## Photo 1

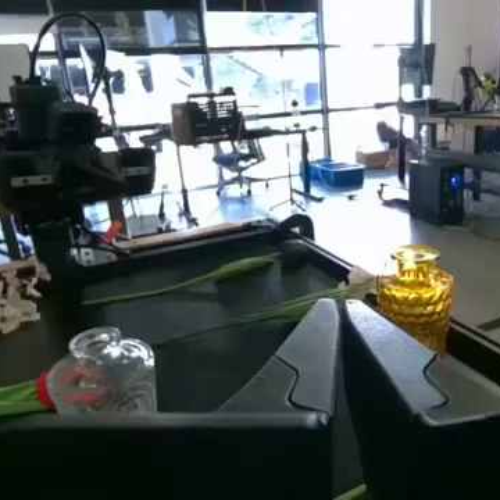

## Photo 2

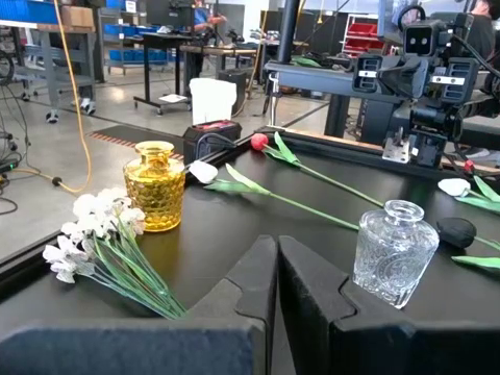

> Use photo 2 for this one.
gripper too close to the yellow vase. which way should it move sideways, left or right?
right
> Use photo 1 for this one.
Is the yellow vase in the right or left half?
right
